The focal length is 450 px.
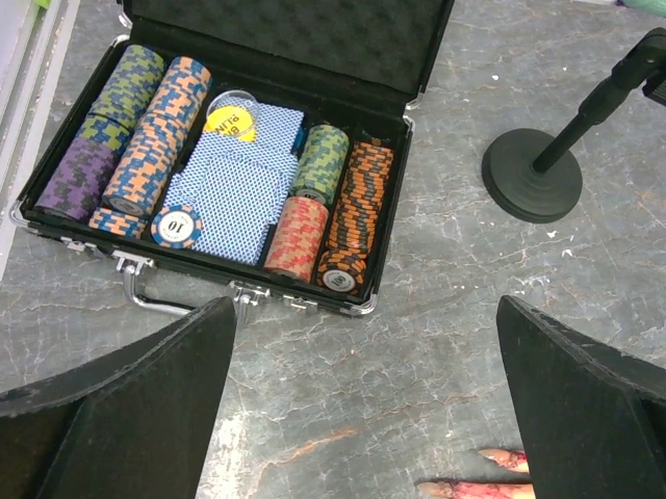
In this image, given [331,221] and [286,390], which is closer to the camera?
[286,390]

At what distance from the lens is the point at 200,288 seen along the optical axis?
39.6 centimetres

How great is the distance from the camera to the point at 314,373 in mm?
382

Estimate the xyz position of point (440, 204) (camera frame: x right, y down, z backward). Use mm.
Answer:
(110, -46, -450)

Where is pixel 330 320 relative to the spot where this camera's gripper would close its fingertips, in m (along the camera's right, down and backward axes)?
(-0.013, 0.044, -0.250)

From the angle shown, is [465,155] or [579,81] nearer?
[465,155]

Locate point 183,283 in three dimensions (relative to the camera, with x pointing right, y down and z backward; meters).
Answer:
(-0.126, 0.029, -0.396)

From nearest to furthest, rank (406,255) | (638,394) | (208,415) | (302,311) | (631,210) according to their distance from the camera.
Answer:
1. (638,394)
2. (208,415)
3. (302,311)
4. (406,255)
5. (631,210)

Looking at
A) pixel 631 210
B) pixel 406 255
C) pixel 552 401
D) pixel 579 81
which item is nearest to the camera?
pixel 552 401

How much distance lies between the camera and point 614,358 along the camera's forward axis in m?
0.09

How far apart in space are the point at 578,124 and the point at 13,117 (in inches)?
21.24

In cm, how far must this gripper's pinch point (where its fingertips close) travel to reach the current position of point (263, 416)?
25.6

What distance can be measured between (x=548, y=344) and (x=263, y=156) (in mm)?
353

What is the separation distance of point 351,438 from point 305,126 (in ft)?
0.94

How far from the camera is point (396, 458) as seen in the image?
0.36 meters

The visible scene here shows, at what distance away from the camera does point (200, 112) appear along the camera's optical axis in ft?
1.45

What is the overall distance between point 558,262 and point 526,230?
4.6 cm

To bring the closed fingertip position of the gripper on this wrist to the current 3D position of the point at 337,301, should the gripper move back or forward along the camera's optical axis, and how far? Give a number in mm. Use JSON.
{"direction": "forward", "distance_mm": 218}

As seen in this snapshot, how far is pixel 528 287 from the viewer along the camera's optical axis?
42.5 centimetres

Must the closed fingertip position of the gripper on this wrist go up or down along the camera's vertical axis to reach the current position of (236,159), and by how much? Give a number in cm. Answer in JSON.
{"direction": "up", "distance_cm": 10.0}

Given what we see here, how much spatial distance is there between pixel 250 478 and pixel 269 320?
4.86 inches

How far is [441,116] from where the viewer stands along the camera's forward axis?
1.604 ft

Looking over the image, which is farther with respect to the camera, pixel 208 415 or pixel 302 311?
pixel 302 311

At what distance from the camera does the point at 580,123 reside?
14.67 inches

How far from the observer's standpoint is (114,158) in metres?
0.40

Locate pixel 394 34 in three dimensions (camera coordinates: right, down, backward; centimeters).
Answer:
(5.8, -20.0, -41.3)

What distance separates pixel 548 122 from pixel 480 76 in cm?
9.6
